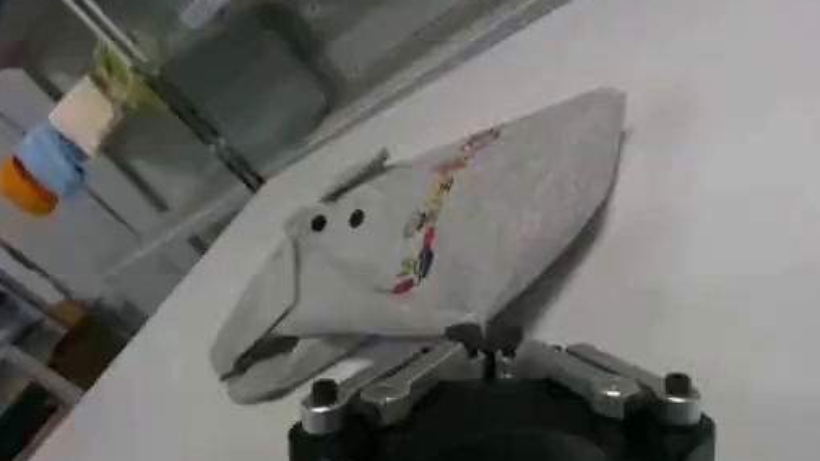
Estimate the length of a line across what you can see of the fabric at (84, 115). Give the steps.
Real span ~ 14.7 cm
Edge pixels: (64, 95), (106, 137)
Apparent span = sqrt((106 - 64)**2 + (137 - 95)**2) = 59 px
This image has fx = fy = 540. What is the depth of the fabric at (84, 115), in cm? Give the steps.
Depth = focal length * real span / apparent span = 540 * 14.7 / 59 = 134.5 cm
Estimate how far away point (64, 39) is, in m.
1.68
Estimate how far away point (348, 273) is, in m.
0.34
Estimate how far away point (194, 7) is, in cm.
109.7
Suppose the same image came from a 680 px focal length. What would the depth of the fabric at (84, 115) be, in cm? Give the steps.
Depth = focal length * real span / apparent span = 680 * 14.7 / 59 = 169.4 cm
